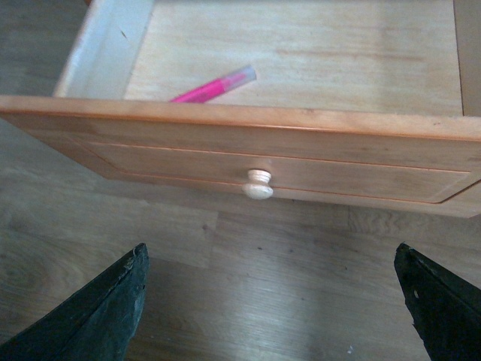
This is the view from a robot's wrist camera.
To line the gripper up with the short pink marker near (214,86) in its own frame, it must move 0.5 cm up.
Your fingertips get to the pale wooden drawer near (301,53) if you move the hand 5.4 cm right, 3.3 cm up and 26.2 cm forward.
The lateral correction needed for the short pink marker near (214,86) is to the left.
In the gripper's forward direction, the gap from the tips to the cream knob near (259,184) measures 12.0 cm.
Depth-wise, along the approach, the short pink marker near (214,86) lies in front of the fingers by 23.3 cm.
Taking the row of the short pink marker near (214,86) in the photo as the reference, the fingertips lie below it.
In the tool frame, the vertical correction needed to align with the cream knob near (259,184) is 4.4 cm down.
